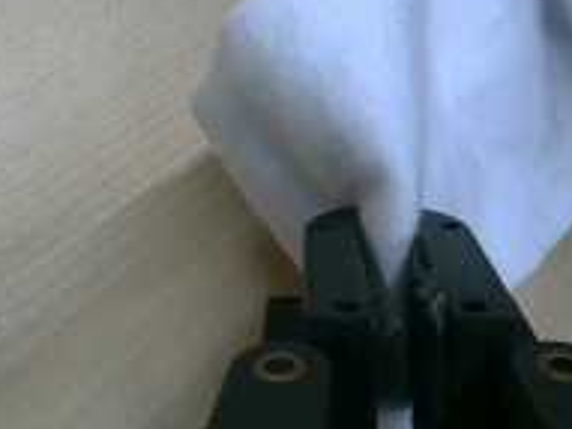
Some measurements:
deeper of pixel x=253, y=13 and pixel x=142, y=385: pixel x=142, y=385
pixel x=321, y=19 camera distance (cm): 9.3
range pixel x=166, y=217 to pixel x=321, y=19 (cm): 5.8
farther from lens, pixel x=166, y=217 or pixel x=351, y=184: pixel x=166, y=217
depth reading for pixel x=327, y=16 (cm): 9.3
distance camera to pixel x=543, y=58 (cm): 14.9
